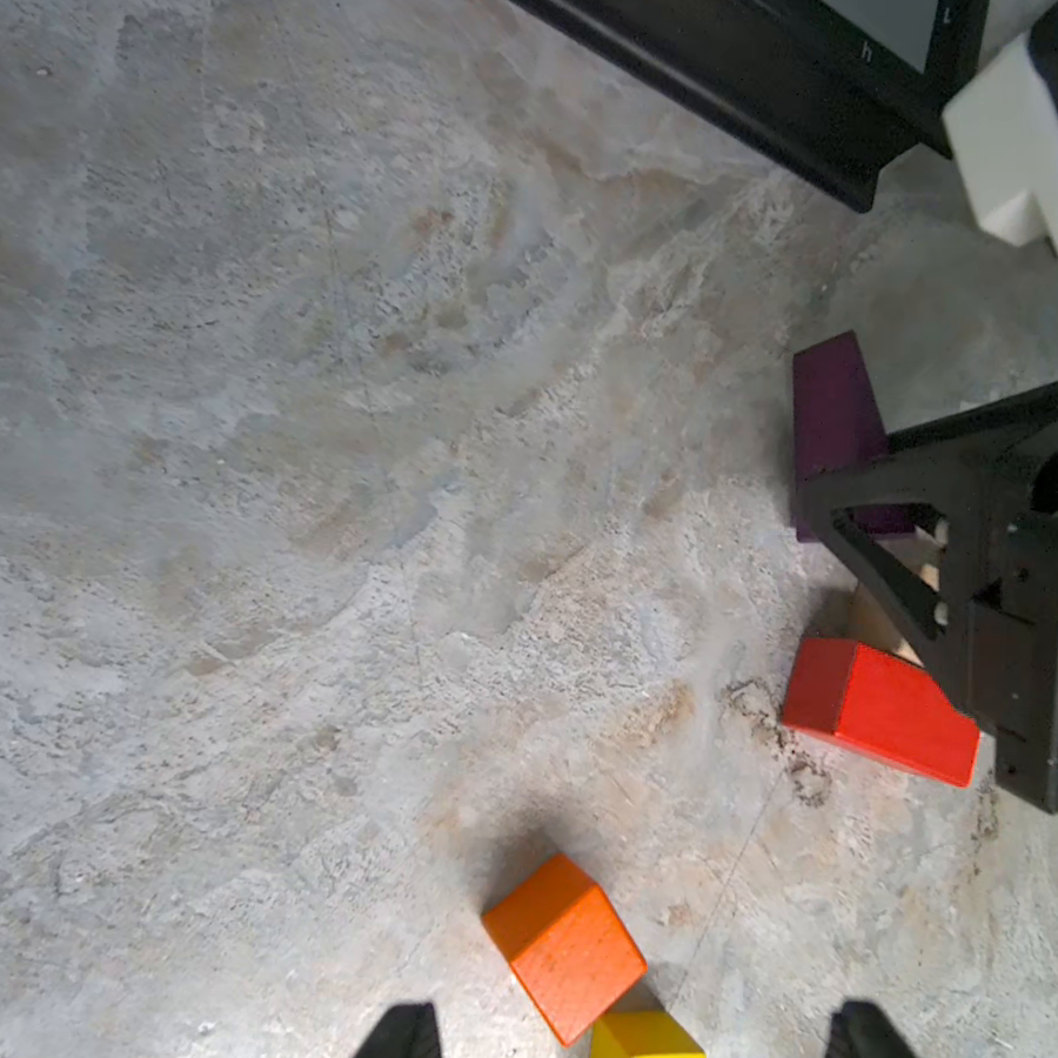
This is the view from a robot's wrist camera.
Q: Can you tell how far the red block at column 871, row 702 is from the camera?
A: 25 cm
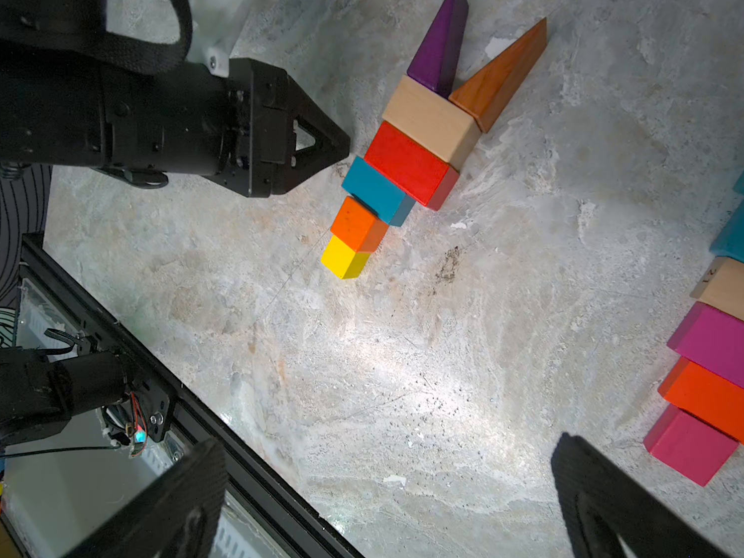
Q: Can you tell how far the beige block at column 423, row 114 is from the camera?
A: 22 cm
